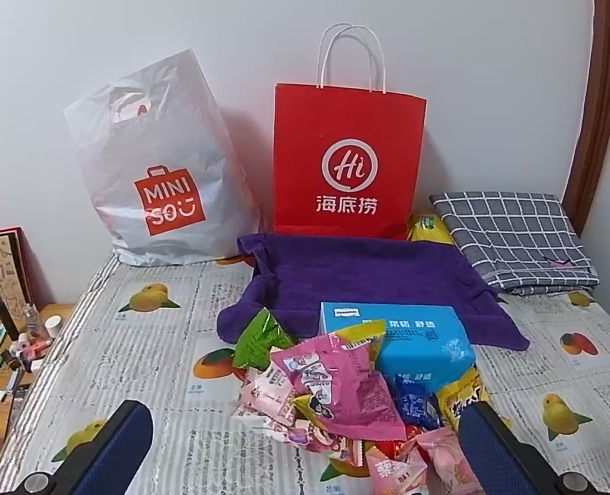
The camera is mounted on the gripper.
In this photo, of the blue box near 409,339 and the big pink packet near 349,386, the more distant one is the blue box.
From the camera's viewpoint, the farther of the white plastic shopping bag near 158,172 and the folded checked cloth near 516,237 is the folded checked cloth.
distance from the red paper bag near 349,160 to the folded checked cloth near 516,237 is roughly 36.5 centimetres
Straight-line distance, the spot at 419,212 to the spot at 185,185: 44.2 centimetres.
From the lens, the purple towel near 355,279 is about 54.0 centimetres away.
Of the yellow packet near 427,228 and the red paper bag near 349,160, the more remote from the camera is the yellow packet.
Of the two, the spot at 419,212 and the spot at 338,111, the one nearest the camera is the spot at 338,111.
